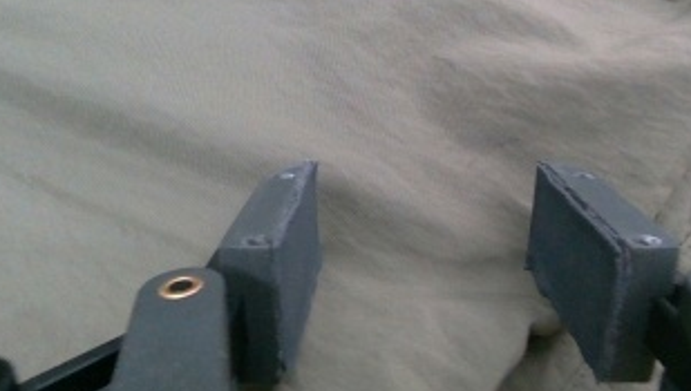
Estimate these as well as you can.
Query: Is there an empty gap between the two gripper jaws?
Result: Yes, there is
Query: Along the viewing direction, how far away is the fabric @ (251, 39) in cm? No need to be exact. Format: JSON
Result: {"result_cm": 13}
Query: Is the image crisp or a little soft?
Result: A little soft
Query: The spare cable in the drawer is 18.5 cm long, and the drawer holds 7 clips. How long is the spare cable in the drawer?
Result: The spare cable is 18.5 cm long.
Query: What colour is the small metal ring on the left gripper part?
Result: Gold or brass
